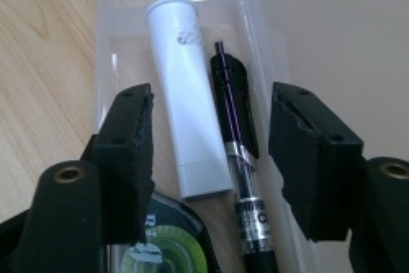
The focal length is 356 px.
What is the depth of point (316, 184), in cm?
7.3
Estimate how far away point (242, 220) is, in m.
0.138
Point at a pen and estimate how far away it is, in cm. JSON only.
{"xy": [233, 112], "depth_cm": 15.6}
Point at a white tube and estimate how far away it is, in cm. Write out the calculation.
Position in the image: (188, 94)
Endpoints: (165, 100), (212, 91)
Size in pixels = sqrt((212 - 165)**2 + (100 - 91)**2) = 48 px
Real size ~ 2.0 cm
Distance from the camera = focal length * real size / size in pixels = 356 * 2.0 / 48 = 14.8 cm
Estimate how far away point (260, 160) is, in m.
0.154
